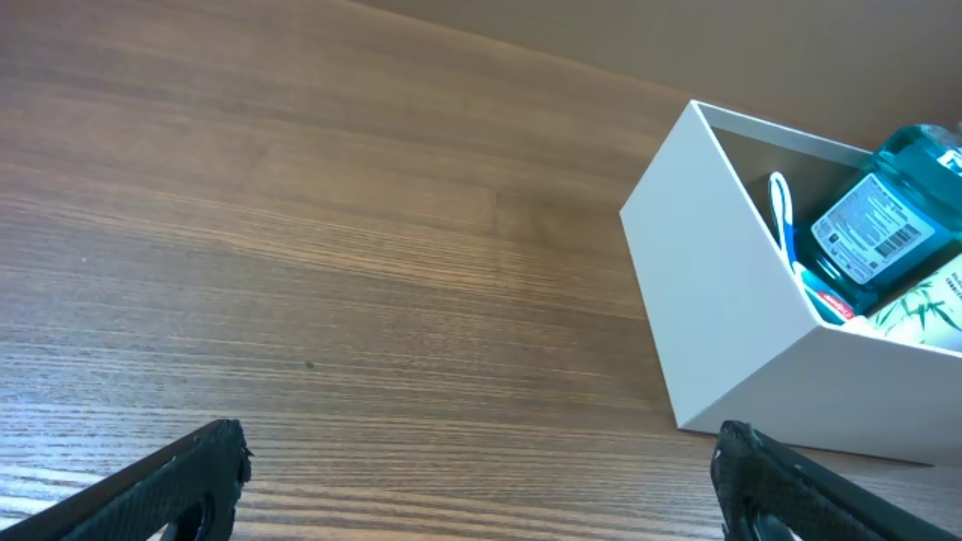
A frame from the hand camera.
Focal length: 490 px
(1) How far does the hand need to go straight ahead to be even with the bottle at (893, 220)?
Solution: 23.0 cm.
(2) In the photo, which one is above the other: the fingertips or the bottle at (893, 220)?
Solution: The bottle at (893, 220).
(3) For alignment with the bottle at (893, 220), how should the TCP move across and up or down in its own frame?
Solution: Right: 27.0 cm, down: 3.7 cm.
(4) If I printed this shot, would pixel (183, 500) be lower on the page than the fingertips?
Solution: Yes.
